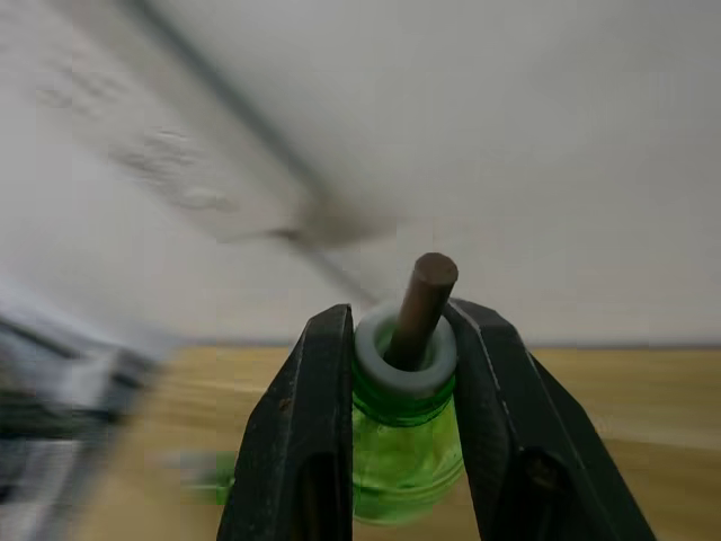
Seen from the camera, the green bottle at pixel (399, 434) lies at a depth of 93 millimeters.
As far as I can tell, the spot at (379, 335) is 86 millimeters from the camera.
Relative to the camera, the spot at (266, 136) sits at a depth of 203 millimeters.
From the lens, the spot at (325, 160) is about 223 millimeters away.
As far as I can tell, the spot at (470, 239) is 240 millimeters from the camera.
The spot at (564, 426) has a depth from the camera of 63 millimeters.
The spot at (447, 401) has a depth from the camera of 86 millimeters.
